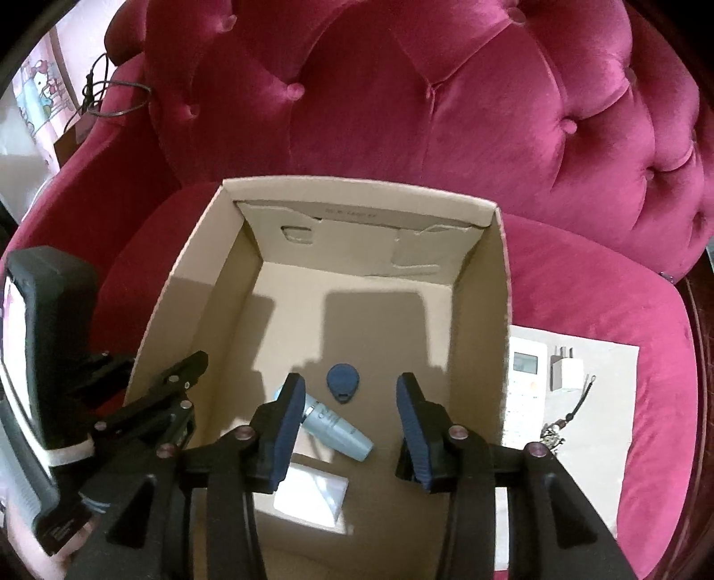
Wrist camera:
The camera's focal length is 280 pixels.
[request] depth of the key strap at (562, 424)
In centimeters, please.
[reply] Around 19.4 centimeters.
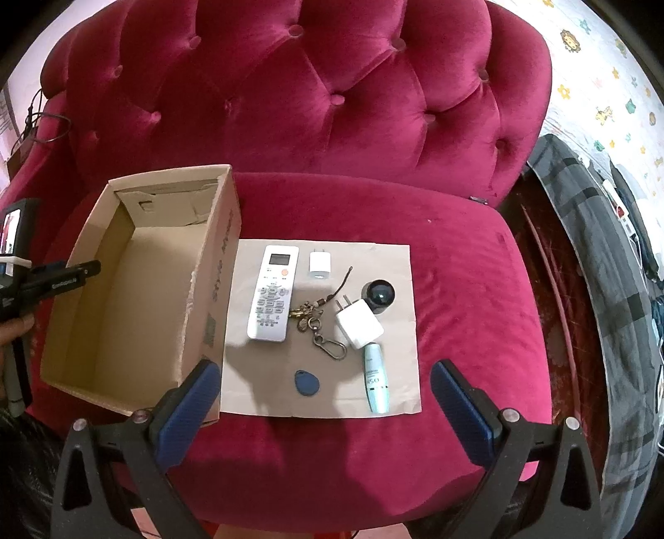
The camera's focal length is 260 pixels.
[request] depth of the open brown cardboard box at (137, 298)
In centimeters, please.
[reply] Around 30.3 centimeters.
